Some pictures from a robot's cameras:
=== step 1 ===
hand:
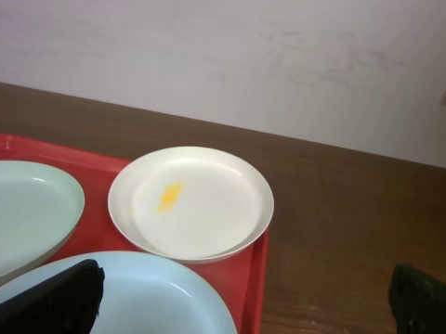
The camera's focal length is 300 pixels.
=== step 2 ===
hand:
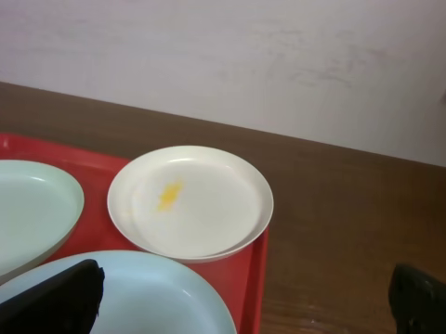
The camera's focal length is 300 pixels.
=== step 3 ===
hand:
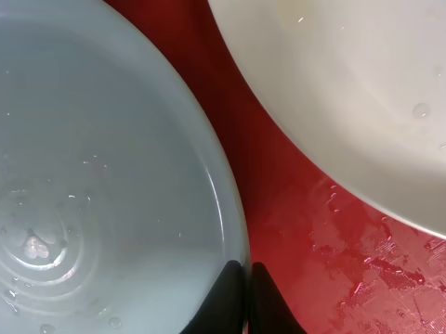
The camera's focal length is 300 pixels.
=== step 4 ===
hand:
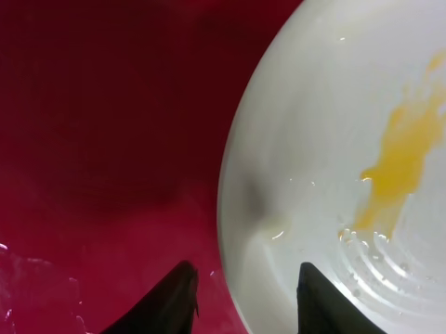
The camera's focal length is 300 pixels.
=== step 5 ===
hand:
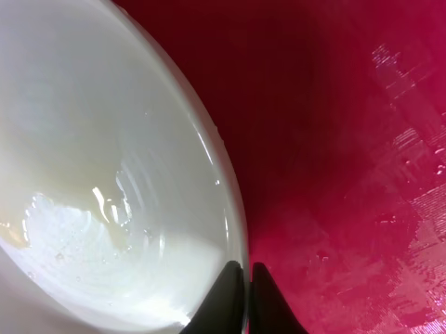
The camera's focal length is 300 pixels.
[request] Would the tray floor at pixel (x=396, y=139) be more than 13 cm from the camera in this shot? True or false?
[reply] False.
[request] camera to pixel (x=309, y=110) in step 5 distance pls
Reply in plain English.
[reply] Pixel (x=309, y=110) in step 5 has a depth from the camera of 8.2 cm.
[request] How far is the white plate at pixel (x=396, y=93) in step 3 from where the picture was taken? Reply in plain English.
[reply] Measured from the camera, the white plate at pixel (x=396, y=93) in step 3 is 8.6 cm away.
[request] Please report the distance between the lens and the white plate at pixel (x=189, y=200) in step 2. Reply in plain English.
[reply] From the lens, the white plate at pixel (x=189, y=200) in step 2 is about 37.0 cm away.
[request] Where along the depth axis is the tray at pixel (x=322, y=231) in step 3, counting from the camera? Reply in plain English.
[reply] From where the picture was taken, the tray at pixel (x=322, y=231) in step 3 is about 10.3 cm away.
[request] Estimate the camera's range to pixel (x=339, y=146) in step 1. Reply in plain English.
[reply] Looking through the camera, pixel (x=339, y=146) in step 1 is about 61.2 cm away.
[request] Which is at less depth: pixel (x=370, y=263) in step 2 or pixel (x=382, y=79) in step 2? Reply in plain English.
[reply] Looking at pixel (x=370, y=263) in step 2 and pixel (x=382, y=79) in step 2, the camera sits closer to pixel (x=370, y=263) in step 2.
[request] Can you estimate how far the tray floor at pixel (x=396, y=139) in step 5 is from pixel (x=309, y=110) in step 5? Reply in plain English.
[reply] The tray floor at pixel (x=396, y=139) in step 5 lies at a distance from pixel (x=309, y=110) in step 5 of about 2.4 cm.
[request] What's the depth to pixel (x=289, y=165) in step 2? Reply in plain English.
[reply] Looking through the camera, pixel (x=289, y=165) in step 2 is about 51.0 cm away.
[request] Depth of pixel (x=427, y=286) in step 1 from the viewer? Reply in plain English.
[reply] The distance from the camera to pixel (x=427, y=286) in step 1 comes out to 7.3 cm.
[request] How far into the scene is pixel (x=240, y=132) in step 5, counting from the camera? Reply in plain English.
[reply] The distance from the camera to pixel (x=240, y=132) in step 5 comes out to 9.3 cm.
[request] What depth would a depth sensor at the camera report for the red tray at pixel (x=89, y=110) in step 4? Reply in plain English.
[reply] The camera sees the red tray at pixel (x=89, y=110) in step 4 at a depth of 12.0 cm.
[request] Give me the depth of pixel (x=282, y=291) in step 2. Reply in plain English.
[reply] The distance from the camera to pixel (x=282, y=291) in step 2 comes out to 28.7 cm.
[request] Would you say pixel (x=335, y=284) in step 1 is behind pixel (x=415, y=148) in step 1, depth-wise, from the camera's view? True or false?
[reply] False.
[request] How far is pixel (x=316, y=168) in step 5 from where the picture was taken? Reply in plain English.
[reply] Judging by eye, pixel (x=316, y=168) in step 5 is 8.7 cm from the camera.
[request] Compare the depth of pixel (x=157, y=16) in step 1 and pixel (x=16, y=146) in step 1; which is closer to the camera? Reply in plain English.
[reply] Of pixel (x=157, y=16) in step 1 and pixel (x=16, y=146) in step 1, the camera is closer to pixel (x=16, y=146) in step 1.
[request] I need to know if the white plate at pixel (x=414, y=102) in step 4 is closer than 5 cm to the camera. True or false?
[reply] False.
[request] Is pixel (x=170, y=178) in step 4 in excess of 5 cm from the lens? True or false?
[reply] True.
